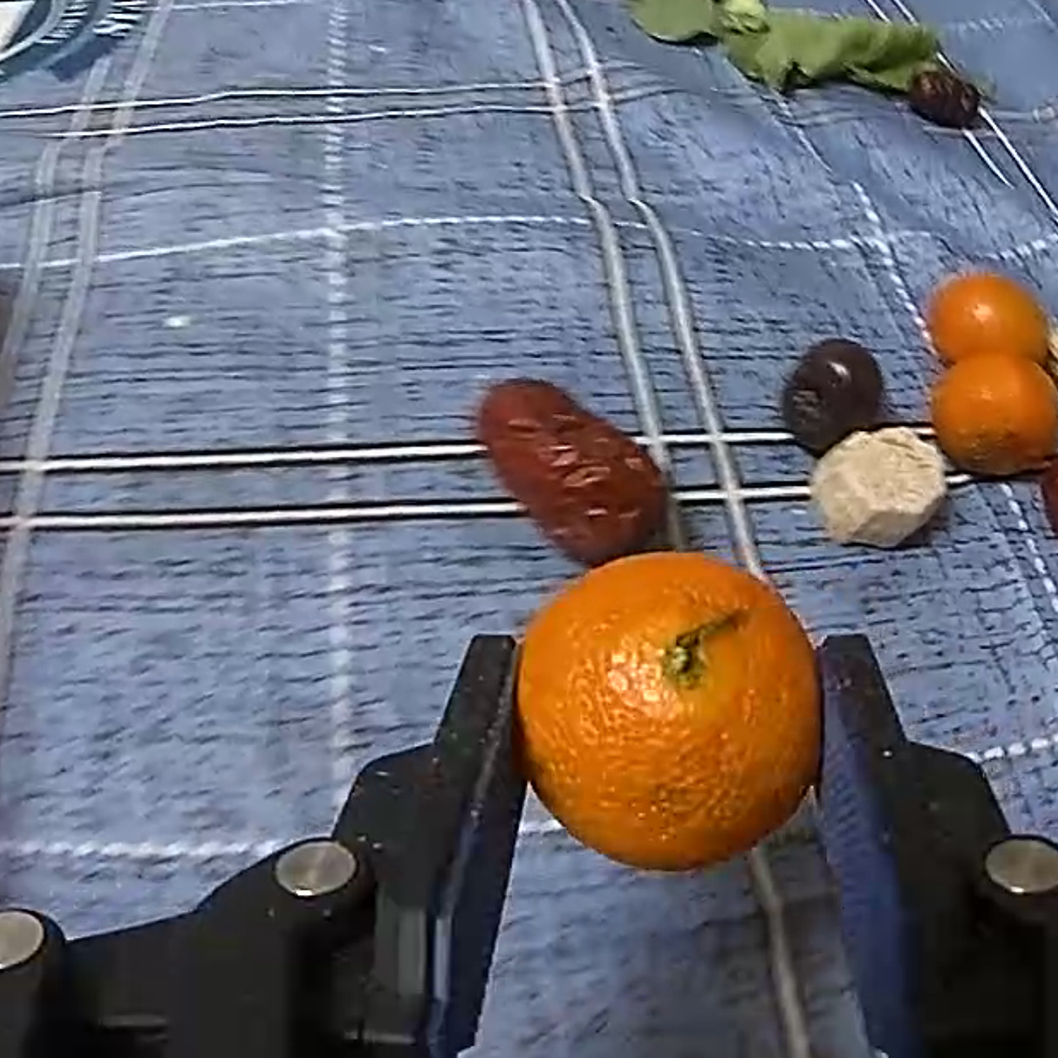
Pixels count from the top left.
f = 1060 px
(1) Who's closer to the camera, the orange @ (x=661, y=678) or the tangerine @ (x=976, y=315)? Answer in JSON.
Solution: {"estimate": "orange"}
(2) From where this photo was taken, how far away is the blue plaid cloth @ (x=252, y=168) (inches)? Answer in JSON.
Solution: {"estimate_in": 11.1}
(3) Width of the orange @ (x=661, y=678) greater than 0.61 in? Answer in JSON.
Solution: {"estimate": true}
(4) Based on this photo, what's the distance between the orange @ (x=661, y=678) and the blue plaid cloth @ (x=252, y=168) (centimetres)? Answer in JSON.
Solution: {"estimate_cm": 23.4}
